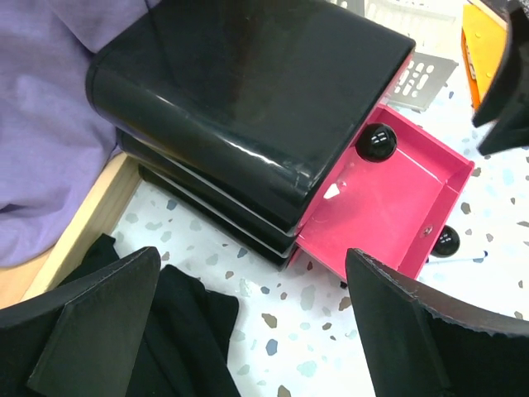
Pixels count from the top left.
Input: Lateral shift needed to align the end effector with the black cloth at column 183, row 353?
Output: Left by 6.3cm.
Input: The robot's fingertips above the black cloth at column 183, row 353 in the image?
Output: Yes.
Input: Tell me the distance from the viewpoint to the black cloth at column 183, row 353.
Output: 26.1cm.
